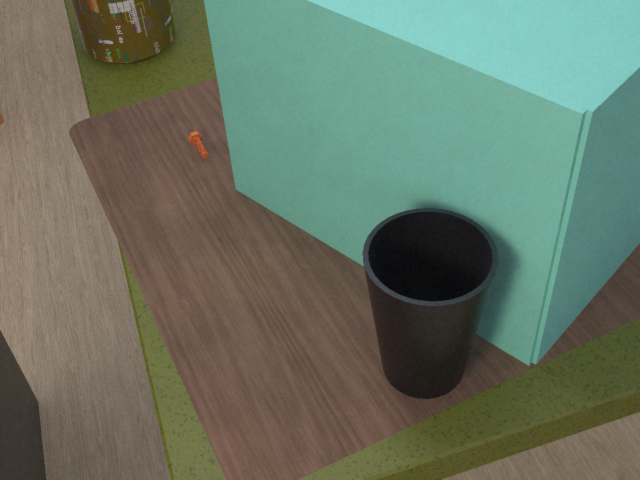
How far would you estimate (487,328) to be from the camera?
1.691ft

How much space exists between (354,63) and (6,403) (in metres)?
1.107

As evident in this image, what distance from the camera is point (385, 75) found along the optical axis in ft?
1.466

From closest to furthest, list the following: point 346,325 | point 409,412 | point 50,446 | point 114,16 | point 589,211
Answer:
point 589,211 → point 409,412 → point 346,325 → point 114,16 → point 50,446

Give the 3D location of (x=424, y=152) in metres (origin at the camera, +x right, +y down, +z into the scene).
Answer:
(0.058, -0.049, 0.461)

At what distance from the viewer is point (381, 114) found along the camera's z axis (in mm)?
468

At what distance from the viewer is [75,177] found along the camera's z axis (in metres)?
2.096

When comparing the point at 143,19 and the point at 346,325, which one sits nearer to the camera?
the point at 346,325

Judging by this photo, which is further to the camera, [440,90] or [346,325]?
[346,325]

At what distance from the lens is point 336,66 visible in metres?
0.471

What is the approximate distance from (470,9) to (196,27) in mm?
429

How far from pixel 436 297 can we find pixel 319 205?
0.112 meters

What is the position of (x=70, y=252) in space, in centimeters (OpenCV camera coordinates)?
(-57.7, 2.9, 190.8)

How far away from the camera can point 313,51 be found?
0.477 m

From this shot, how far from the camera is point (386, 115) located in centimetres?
46.5

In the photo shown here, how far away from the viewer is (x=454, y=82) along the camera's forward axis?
0.415m

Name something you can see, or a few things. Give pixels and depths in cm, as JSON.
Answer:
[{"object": "bolt", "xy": [197, 141], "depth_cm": 67.0}]

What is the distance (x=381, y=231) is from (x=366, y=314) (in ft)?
0.326
